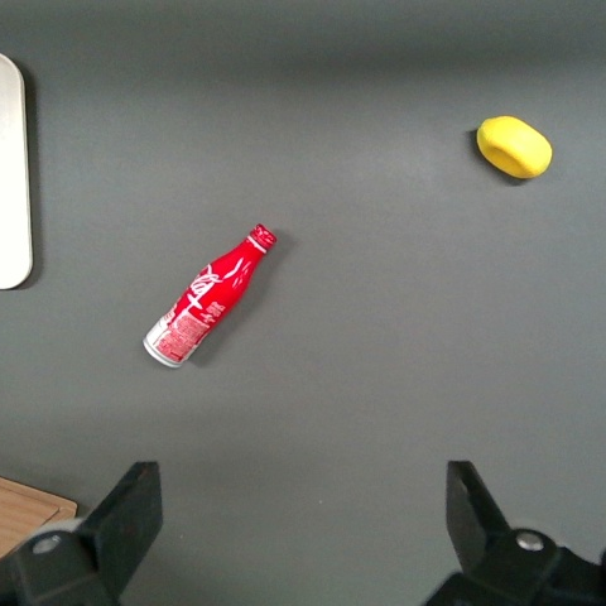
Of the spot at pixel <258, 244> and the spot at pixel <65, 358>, the spot at pixel <258, 244> is higher.
